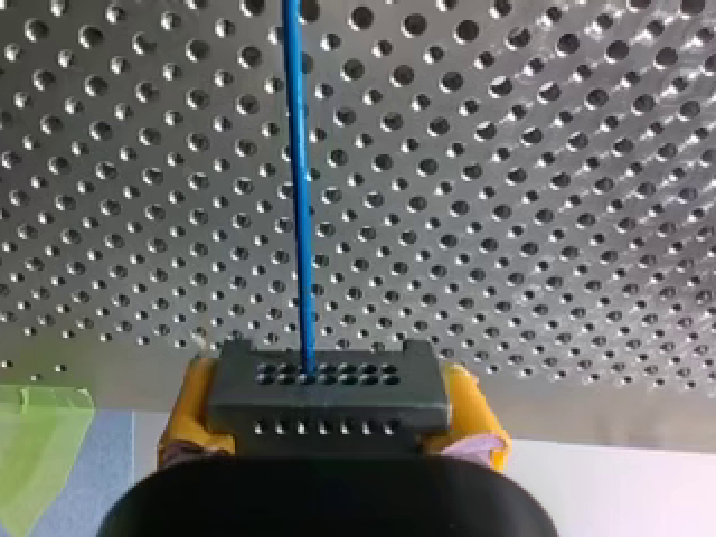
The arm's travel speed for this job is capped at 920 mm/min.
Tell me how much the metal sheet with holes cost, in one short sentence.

The photo doesn't show what the metal sheet cost, so I can't tell.

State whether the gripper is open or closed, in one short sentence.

I can't tell for sure from this view whether the gripper is open or closed.

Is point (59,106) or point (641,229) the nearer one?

Point (59,106)

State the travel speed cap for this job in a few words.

920 mm/min

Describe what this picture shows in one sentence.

A dark gripper part with rows of holes and orange-yellow pieces on either side is in front of a shiny metal sheet full of round holes, with a thin blue rod or cable running up from it.

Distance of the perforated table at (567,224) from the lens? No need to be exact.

About 33 cm

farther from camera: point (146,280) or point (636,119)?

Point (146,280)

